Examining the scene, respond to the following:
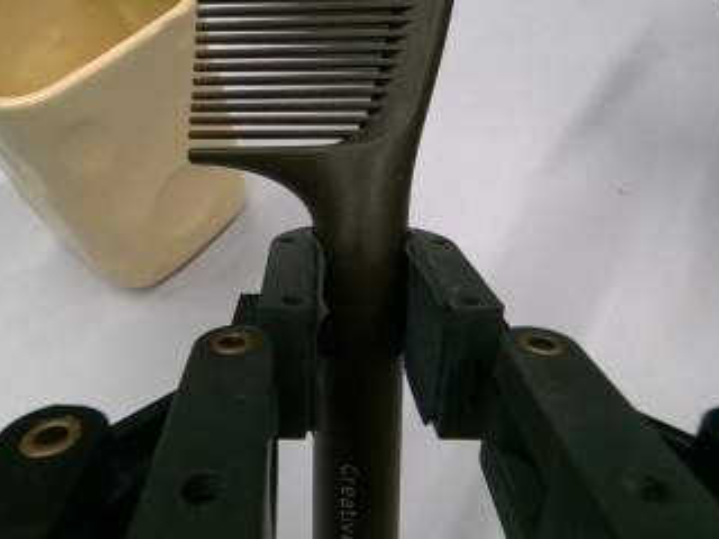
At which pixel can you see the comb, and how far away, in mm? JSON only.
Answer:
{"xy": [360, 183], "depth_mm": 91}

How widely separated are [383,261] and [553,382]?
4.0 cm

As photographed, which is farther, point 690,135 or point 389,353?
point 690,135

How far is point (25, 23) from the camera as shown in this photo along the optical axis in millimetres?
183

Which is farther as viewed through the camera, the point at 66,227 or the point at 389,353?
the point at 66,227

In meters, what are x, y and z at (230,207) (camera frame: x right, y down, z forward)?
(-0.062, -0.030, 0.230)

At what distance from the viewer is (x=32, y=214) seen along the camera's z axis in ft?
0.808

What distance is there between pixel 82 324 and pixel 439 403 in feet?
0.620

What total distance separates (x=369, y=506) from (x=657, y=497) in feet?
0.192

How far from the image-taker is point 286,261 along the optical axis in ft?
0.295

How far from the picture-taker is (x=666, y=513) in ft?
0.157

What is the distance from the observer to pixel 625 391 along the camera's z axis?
0.204 metres

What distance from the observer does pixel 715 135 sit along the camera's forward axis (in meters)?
0.287

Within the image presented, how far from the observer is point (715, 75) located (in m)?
0.317

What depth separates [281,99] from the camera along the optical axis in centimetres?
9.0

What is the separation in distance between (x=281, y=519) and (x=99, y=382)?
3.73 inches

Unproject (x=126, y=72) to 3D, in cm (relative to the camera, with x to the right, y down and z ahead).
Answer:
(-7.3, -6.1, 14.7)

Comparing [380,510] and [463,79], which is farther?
[463,79]
